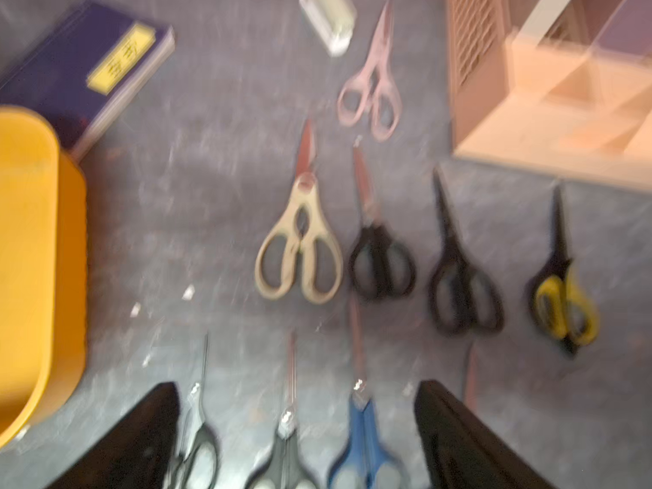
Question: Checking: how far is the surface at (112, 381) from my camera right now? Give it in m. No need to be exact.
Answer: 0.23 metres

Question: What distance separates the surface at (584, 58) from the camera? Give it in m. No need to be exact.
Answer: 0.31 metres

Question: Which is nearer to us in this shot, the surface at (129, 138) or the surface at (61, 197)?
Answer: the surface at (61, 197)

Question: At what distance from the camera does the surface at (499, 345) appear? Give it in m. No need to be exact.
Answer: 0.31 metres

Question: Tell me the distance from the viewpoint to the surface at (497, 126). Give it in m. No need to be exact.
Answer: 0.31 metres

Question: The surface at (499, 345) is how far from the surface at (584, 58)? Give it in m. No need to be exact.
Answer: 0.28 metres

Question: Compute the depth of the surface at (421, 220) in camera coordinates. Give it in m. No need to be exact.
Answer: 0.34 metres

